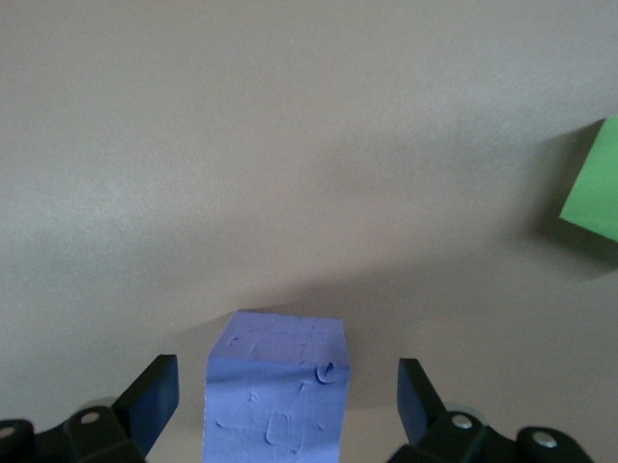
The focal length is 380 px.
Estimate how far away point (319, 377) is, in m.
0.16
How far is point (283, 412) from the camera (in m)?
0.16
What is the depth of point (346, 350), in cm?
17.4
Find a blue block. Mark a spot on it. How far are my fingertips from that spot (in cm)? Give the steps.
Where the fingertips would meet: at (288, 376), depth ≈ 16.4 cm
Blue block: at (277, 371), depth ≈ 15.8 cm
Ahead = object depth - fingertip depth = 15.8 - 16.4 = -0.6 cm
Right of the fingertips ≈ -0.4 cm
Down from the fingertips ≈ -0.5 cm
Total distance = √(ahead² + right² + down²) = √((-0.6)² + (-0.4)² + (-0.5)²) = 0.9 cm
